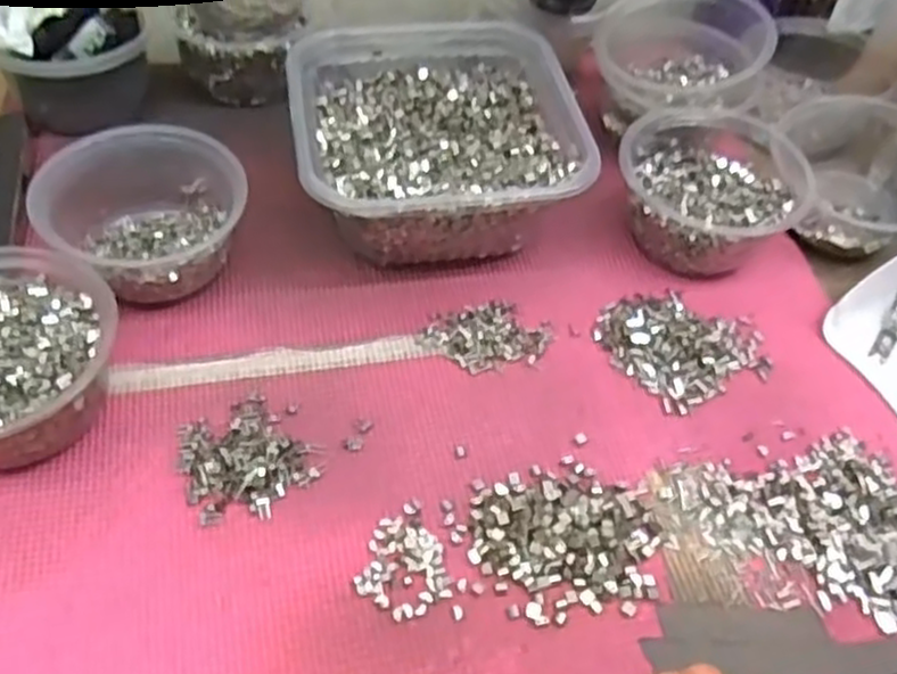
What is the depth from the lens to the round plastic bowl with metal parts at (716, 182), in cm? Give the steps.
Edge pixels: (626, 192), (815, 192)
Actual span across the view ≈ 12.1 cm
Span in pixels = 815 - 626 = 189 px
Focal length ≈ 840 px
Distance = focal length * actual span / span in pixels = 840 * 12.1 / 189 = 53.8 cm
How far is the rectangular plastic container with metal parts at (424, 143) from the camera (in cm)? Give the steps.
Edge pixels: (294, 145), (597, 145)
Actual span across the view ≈ 19.7 cm
Span in pixels = 597 - 294 = 303 px
Distance = focal length * actual span / span in pixels = 840 * 19.7 / 303 = 54.6 cm
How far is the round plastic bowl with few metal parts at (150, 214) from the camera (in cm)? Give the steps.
Edge pixels: (25, 204), (246, 204)
Actual span across the view ≈ 12.9 cm
Span in pixels = 246 - 25 = 221 px
Distance = focal length * actual span / span in pixels = 840 * 12.9 / 221 = 49.0 cm
